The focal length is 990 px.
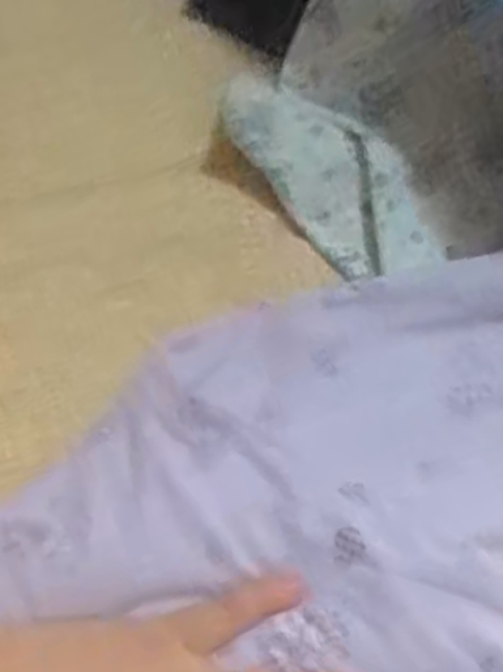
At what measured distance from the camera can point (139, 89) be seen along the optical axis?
459 millimetres

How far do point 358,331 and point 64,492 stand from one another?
0.447ft

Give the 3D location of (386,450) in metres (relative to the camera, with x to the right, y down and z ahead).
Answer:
(0.051, 0.044, 0.388)

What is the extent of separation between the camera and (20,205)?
1.360ft

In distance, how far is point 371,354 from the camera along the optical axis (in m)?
0.405

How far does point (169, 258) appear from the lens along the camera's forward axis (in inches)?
16.61

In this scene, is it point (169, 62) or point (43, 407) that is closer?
point (43, 407)

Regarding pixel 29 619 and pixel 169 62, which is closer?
pixel 29 619

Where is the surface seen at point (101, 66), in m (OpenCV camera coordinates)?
(-0.071, -0.127, 0.460)

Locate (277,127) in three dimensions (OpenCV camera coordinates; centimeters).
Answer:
(1.0, -8.9, 42.3)

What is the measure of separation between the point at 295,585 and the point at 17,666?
0.105 m

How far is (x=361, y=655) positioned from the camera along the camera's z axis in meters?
0.365

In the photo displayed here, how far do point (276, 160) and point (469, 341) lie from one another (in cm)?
11.2

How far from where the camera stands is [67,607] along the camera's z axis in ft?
1.181

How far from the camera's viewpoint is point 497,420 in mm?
401

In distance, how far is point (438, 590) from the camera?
37.0 cm

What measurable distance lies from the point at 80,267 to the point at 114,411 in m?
0.068

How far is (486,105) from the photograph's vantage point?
456mm

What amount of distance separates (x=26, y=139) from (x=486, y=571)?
0.259 meters
